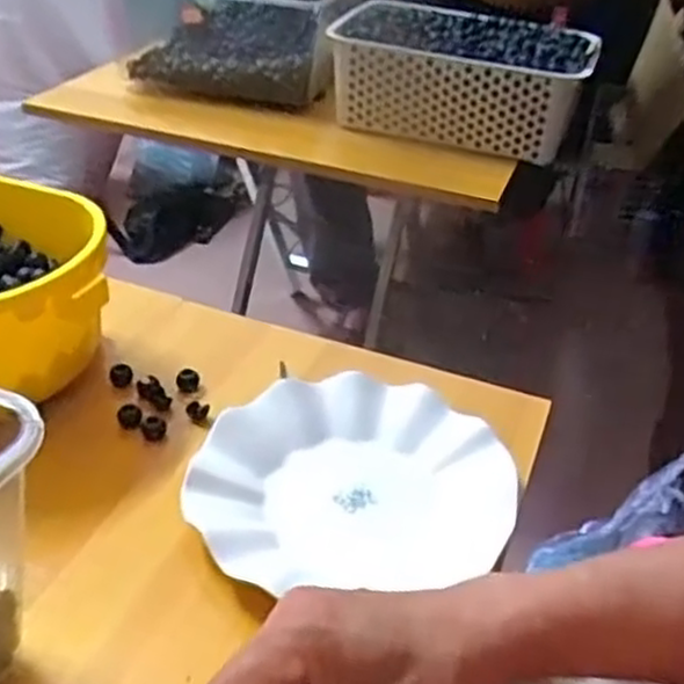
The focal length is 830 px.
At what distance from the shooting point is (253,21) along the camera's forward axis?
1.109m

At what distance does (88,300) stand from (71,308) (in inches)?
0.49

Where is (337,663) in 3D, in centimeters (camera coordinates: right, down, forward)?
(-0.1, 12.4, 32.9)

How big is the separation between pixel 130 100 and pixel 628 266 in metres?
1.024

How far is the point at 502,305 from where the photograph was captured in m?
1.661

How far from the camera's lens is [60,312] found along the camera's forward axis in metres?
0.508

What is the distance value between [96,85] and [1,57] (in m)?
0.709

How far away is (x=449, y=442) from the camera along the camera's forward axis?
1.748 feet

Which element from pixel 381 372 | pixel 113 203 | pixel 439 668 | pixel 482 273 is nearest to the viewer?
pixel 439 668

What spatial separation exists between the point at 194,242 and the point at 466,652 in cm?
157.6

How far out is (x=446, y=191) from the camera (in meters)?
0.910

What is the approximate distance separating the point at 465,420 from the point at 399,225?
97.7cm

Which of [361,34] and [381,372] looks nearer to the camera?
[381,372]

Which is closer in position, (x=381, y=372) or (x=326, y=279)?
(x=381, y=372)

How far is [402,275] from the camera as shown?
1.573 meters

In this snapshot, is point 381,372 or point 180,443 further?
point 381,372

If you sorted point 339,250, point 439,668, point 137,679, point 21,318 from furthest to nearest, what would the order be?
point 339,250, point 21,318, point 137,679, point 439,668

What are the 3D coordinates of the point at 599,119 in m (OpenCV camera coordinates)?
(0.603, -0.519, 1.895)

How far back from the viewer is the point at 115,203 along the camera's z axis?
6.004 ft

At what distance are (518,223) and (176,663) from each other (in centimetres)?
134.4

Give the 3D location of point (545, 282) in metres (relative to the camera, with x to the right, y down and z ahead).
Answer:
(0.416, -0.123, 1.678)

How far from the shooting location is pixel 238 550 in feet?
1.468

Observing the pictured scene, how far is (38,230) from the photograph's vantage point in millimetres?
606
